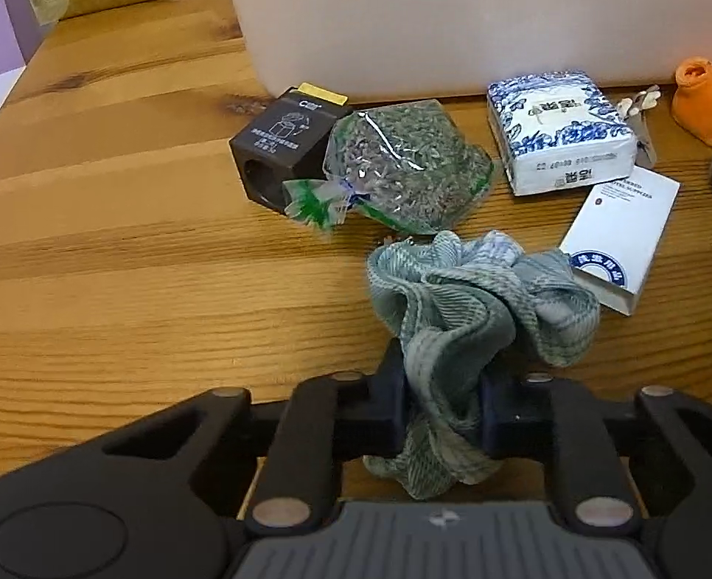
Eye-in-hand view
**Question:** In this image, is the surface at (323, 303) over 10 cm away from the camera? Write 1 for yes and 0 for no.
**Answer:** 1

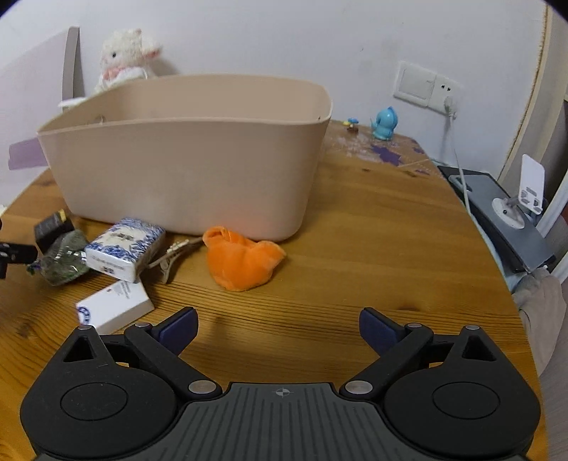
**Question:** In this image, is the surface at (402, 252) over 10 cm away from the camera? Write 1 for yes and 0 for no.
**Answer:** 1

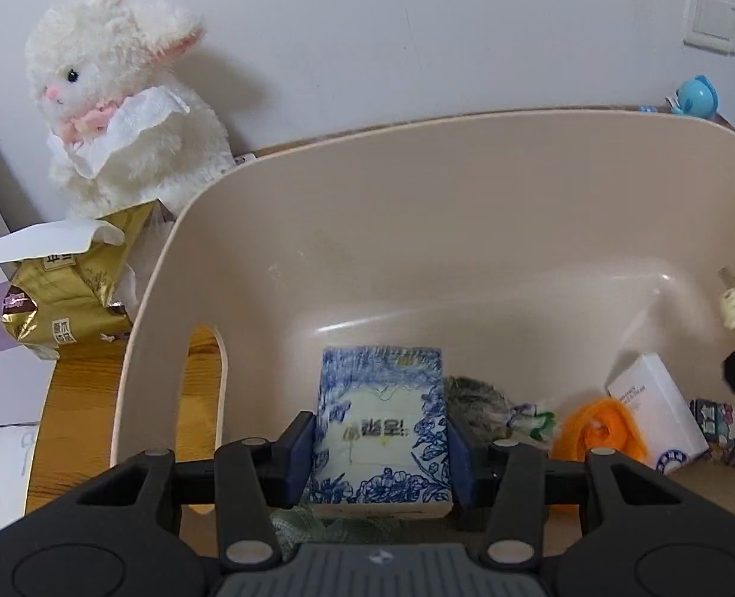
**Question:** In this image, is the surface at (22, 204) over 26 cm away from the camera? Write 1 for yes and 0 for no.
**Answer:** 1

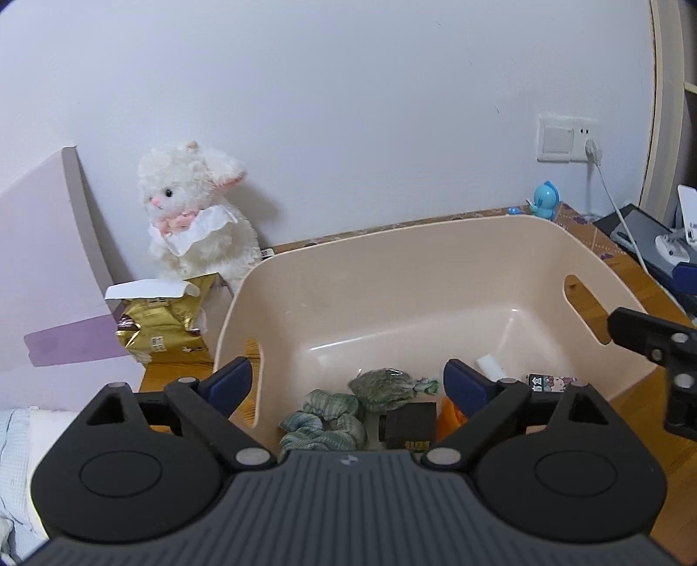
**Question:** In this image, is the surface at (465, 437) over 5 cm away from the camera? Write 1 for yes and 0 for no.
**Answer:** 1

